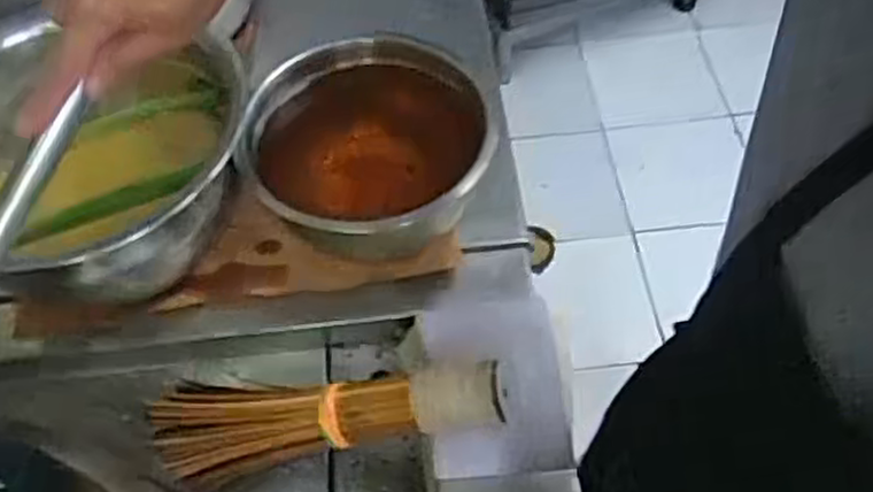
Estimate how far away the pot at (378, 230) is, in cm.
73.8
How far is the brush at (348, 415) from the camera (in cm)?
66.0
